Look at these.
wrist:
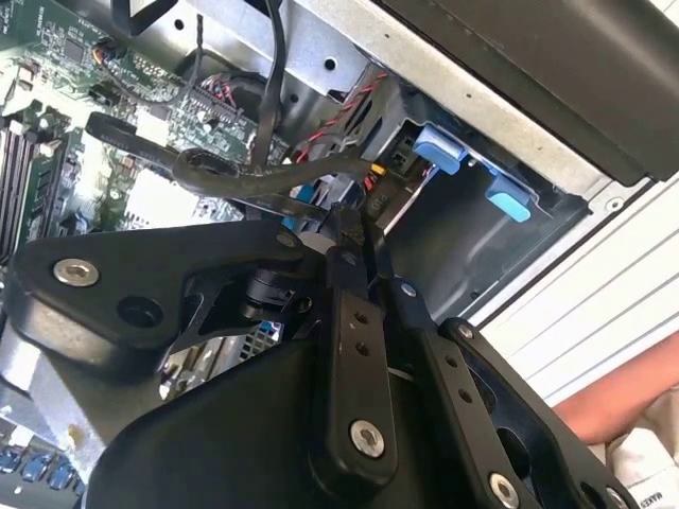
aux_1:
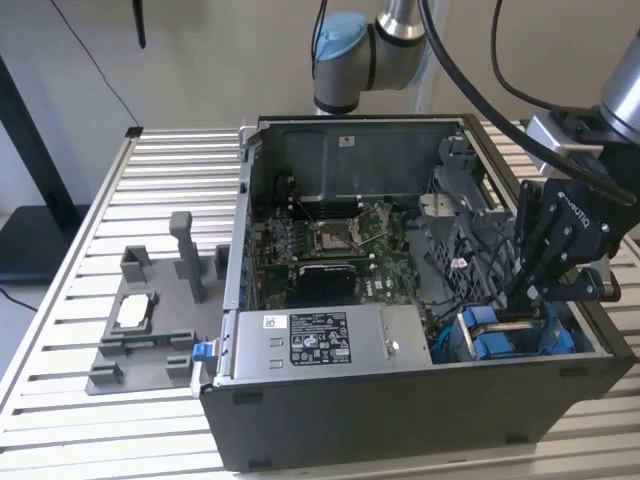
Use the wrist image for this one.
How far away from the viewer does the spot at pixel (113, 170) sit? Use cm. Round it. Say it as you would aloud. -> thirty centimetres
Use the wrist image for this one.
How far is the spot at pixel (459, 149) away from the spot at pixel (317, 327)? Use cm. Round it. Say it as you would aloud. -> eight centimetres
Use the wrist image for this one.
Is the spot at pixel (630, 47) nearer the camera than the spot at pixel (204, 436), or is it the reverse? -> the spot at pixel (204, 436)
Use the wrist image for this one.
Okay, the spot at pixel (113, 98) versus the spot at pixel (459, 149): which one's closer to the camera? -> the spot at pixel (459, 149)
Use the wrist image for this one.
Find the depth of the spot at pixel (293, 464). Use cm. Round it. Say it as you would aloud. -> six centimetres
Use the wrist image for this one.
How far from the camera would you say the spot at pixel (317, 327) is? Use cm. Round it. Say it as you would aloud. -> ten centimetres
